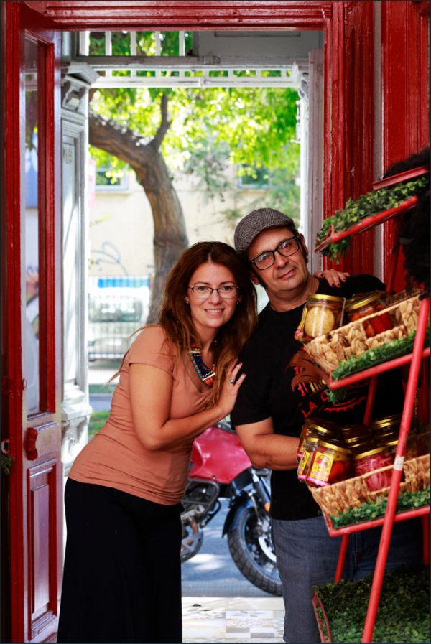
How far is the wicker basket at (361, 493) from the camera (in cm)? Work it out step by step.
Opposite edges: (315, 502), (429, 471)
Actual span ≈ 25.7 cm
Span in the image = √((429 − 315)² + (502 − 471)²) = 118 px
Focal length ≈ 1600 px
Distance = focal length × actual span ÷ span in the image = 1600 × 25.7 ÷ 118 = 348.5 cm
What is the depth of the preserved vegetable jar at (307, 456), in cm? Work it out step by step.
Opposite edges: (315, 436), (300, 480)
Actual span ≈ 10.6 cm
Span in the image = √((315 − 300)² + (480 − 436)²) = 46 px
Distance = focal length × actual span ÷ span in the image = 1600 × 10.6 ÷ 46 = 368.7 cm
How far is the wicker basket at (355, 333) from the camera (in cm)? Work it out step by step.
Opposite edges: (310, 357), (419, 303)
Actual span ≈ 26.5 cm
Span in the image = √((419 − 310)² + (357 − 303)²) = 122 px
Distance = focal length × actual span ÷ span in the image = 1600 × 26.5 ÷ 122 = 347.5 cm
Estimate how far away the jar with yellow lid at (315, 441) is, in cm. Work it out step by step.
Opposite edges: (306, 421), (305, 464)
Actual span ≈ 10.1 cm
Span in the image = √((306 − 305)² + (464 − 421)²) = 43 px
Distance = focal length × actual span ÷ span in the image = 1600 × 10.1 ÷ 43 = 375.8 cm
